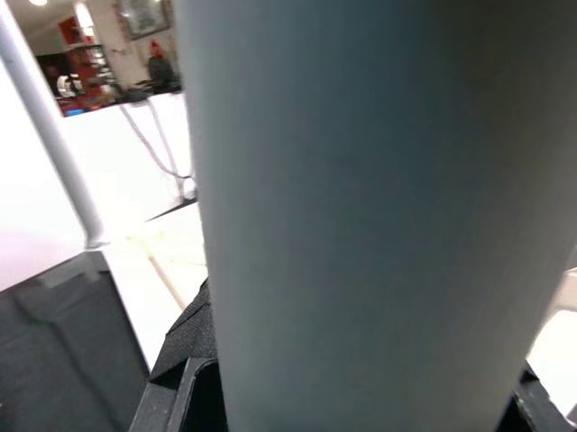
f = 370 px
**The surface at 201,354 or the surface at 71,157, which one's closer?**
surface at 201,354

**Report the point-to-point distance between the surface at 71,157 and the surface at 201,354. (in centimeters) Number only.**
47.9

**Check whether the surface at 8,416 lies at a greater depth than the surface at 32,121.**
Nope.

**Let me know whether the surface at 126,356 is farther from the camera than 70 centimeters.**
Nope.

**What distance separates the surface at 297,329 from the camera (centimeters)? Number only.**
5.4

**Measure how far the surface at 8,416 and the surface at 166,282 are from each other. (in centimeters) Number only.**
16.8

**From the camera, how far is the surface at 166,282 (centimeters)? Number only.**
40.4

